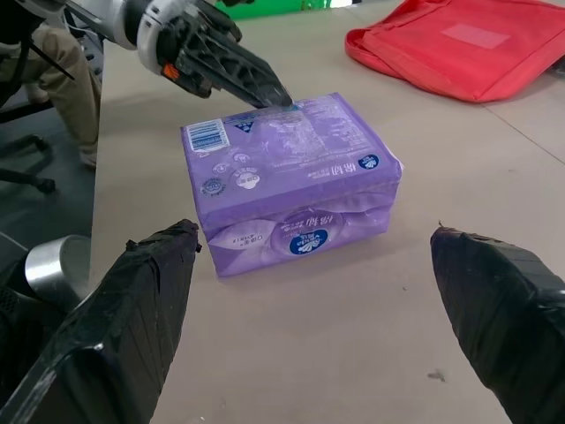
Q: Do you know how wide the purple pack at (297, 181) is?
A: about 11.8 centimetres
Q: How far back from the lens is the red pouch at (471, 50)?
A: about 38.4 centimetres
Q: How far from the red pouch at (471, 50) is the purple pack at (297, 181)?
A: about 32.4 centimetres
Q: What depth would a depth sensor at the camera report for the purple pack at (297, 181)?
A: about 19.5 centimetres
